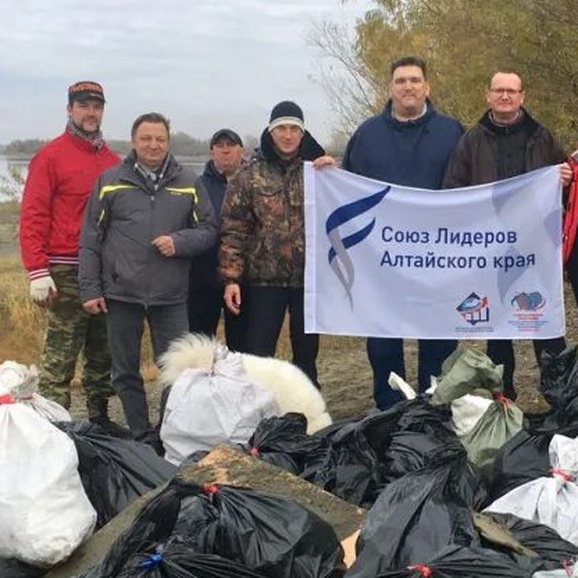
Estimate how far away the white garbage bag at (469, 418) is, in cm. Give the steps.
Endpoints: (490, 397), (459, 437)
True size ≈ 21.0 cm
Apparent size = √((490 − 459)² + (437 − 397)²) = 51 px
Focal length ≈ 1090 px
Depth = focal length × true size ÷ apparent size = 1090 × 21.0 ÷ 51 = 448.8 cm
